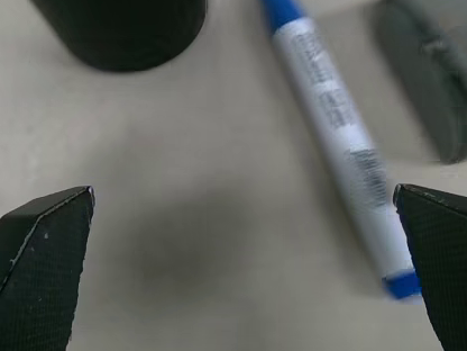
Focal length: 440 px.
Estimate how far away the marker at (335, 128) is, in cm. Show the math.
Actual size ≈ 1.6 cm
Edges: (316, 138), (361, 117)
Size in pixels = √((361 − 316)² + (138 − 117)²) = 50 px
Depth = focal length × actual size ÷ size in pixels = 440 × 1.6 ÷ 50 = 14.1 cm
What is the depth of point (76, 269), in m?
0.091
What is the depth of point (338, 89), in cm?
14.8
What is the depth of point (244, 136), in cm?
16.0
